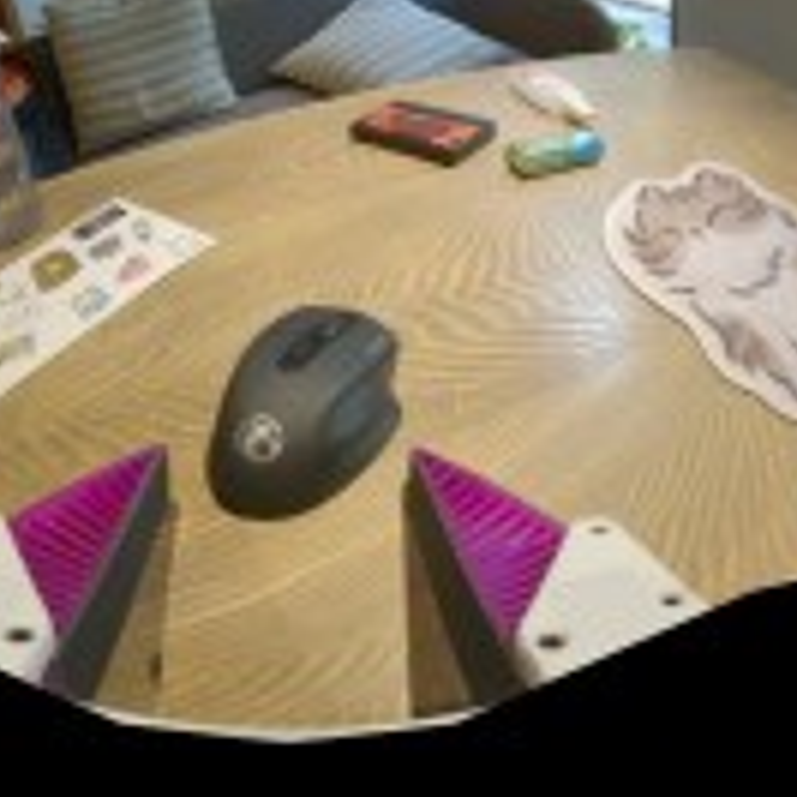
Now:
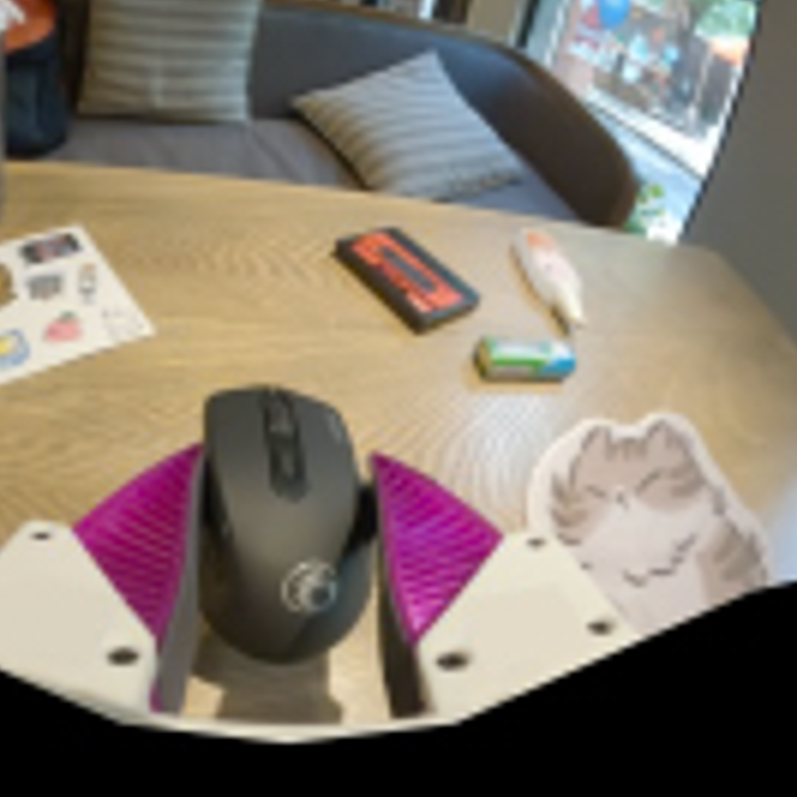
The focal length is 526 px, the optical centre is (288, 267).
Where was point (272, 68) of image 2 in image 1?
[242, 47]
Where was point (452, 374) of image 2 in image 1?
[495, 184]
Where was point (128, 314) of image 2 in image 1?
[188, 237]
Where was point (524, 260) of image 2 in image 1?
[522, 90]
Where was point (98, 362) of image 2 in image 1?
[175, 279]
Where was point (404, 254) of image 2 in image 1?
[414, 115]
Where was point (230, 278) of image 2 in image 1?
[268, 183]
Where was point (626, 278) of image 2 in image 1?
[624, 82]
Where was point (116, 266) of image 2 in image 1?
[163, 211]
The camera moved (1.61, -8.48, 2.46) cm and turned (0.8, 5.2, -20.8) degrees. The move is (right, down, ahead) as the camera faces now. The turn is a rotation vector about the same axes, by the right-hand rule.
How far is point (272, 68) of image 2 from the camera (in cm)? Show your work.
Same point in image 1: (242, 47)
Lens distortion: too large to triangulate
Depth by eye ≈ 130.9 cm
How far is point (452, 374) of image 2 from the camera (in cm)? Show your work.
Same point in image 1: (495, 184)
Lens distortion: too large to triangulate
Depth by eye ≈ 37.8 cm
